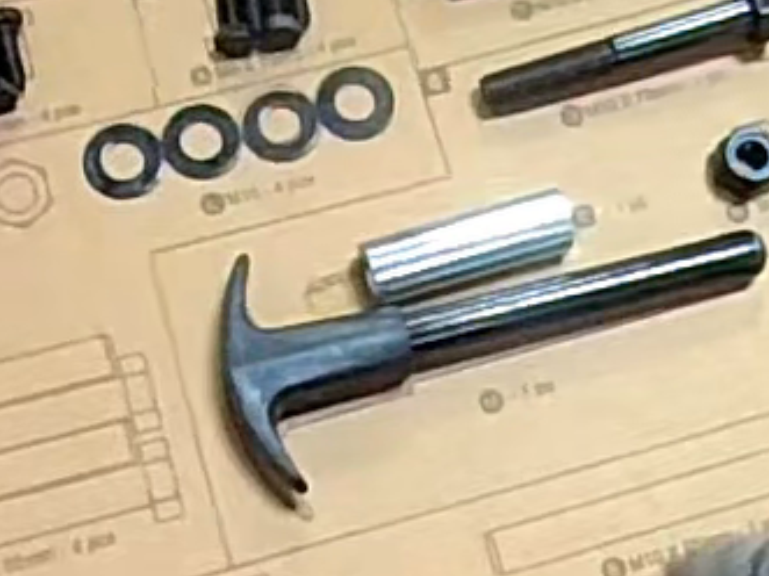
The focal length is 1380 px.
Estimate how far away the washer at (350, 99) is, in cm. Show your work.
Edges: (315, 103), (395, 103)
Actual size ≈ 2.0 cm
Size in the image = 395 - 315 = 80 px
Depth = focal length * actual size / size in the image = 1380 * 2.0 / 80 = 34.5 cm
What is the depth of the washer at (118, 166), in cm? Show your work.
Edges: (82, 161), (163, 161)
Actual size ≈ 2.0 cm
Size in the image = 163 - 82 = 81 px
Depth = focal length * actual size / size in the image = 1380 * 2.0 / 81 = 34.1 cm
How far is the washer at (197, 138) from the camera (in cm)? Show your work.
Edges: (162, 142), (241, 142)
Actual size ≈ 2.0 cm
Size in the image = 241 - 162 = 79 px
Depth = focal length * actual size / size in the image = 1380 * 2.0 / 79 = 34.9 cm
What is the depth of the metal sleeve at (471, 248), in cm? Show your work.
Edges: (357, 279), (587, 214)
Actual size ≈ 5.7 cm
Size in the image = sqrt((587 - 357)^2 + (279 - 214)^2) = 239 px
Depth = focal length * actual size / size in the image = 1380 * 5.7 / 239 = 32.9 cm
